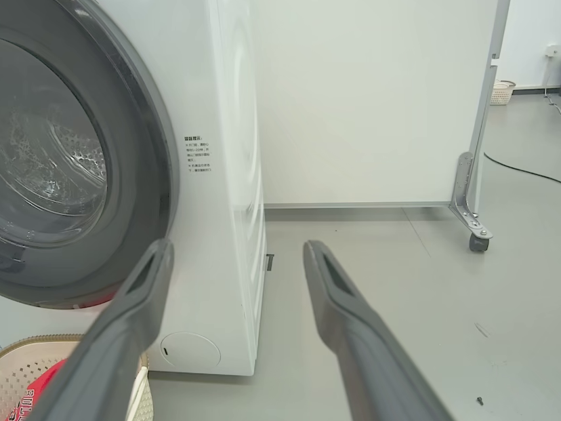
distance from the spot at pixel x=65, y=89 to the spot at pixel x=36, y=248 (mm)? Just the number. -> 224
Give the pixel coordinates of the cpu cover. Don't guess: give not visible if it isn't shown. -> not visible
Please report the distance between the lens and the spot at pixel x=183, y=139. I need it in mm. Just the number. -> 372
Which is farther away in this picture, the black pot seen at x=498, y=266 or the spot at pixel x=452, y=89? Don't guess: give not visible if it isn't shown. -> not visible
Give the pixel coordinates of a white washing machine. Don't guess: give not visible if it isn't shown. -> x=225, y=178
